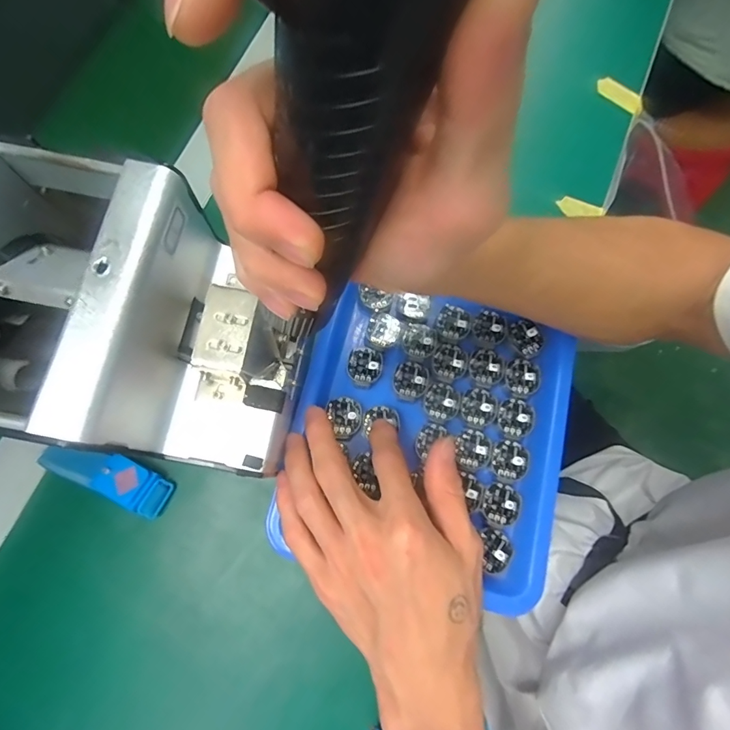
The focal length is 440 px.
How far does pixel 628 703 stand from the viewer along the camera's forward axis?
253 millimetres

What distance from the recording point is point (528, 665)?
0.42 meters

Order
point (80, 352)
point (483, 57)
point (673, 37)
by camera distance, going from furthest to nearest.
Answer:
1. point (673, 37)
2. point (80, 352)
3. point (483, 57)

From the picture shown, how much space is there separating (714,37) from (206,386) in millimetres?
806

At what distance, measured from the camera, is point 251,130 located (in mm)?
112

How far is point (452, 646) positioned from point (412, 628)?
2.4 centimetres

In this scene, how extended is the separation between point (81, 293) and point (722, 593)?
345 millimetres

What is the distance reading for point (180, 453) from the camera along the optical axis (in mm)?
222

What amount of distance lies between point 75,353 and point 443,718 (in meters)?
0.24

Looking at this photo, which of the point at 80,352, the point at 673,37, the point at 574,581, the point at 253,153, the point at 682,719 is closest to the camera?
the point at 253,153

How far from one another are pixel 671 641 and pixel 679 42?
76.3 cm

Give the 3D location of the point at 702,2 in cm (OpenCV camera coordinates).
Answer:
(42.6, -45.7, 55.5)

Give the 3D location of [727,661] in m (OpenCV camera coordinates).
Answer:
(0.177, 0.145, 0.215)

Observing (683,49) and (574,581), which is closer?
(574,581)

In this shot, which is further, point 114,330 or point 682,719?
point 682,719

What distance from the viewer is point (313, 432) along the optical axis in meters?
0.26

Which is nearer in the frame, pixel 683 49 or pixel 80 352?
pixel 80 352

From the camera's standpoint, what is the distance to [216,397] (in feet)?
0.75

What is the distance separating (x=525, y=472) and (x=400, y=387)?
100 millimetres

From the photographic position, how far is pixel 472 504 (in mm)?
288

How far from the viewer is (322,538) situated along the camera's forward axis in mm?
237

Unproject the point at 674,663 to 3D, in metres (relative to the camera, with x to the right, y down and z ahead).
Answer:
(0.168, 0.163, 0.239)

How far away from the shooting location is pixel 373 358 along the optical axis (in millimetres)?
310
